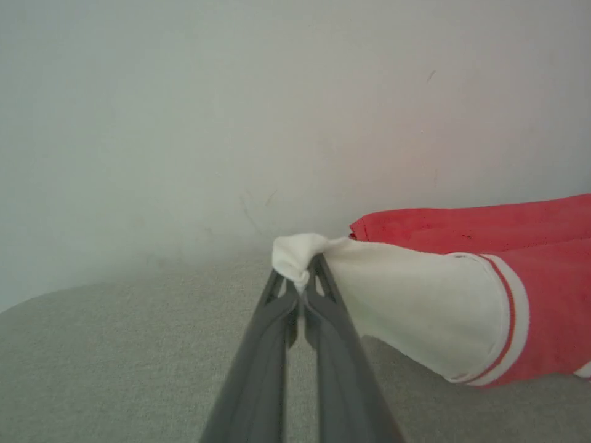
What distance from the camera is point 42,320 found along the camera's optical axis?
11.01 inches

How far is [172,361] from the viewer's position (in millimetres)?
216

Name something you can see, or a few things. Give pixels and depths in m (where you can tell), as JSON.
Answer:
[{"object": "white sleeve", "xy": [410, 301]}, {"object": "pale wall", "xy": [165, 123], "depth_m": 0.356}]

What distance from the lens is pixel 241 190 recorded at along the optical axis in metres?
0.407

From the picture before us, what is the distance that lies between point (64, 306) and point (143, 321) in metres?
0.103

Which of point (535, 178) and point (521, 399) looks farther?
point (535, 178)

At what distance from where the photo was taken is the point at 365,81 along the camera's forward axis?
33.8cm

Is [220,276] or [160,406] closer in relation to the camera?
[160,406]

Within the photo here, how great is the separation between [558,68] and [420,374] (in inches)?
15.49

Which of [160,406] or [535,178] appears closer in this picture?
[160,406]

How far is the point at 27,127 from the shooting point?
13.80 inches

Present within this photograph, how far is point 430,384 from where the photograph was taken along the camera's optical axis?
0.572ft

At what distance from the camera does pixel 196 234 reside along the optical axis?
44.2 cm

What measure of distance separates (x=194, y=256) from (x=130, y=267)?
10.0cm

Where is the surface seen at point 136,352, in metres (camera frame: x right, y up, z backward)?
(-0.120, -0.099, -0.228)

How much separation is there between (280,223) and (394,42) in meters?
0.259

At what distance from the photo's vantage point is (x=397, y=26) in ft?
1.016

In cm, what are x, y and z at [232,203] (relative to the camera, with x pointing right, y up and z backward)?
(-8.5, 2.4, -41.7)
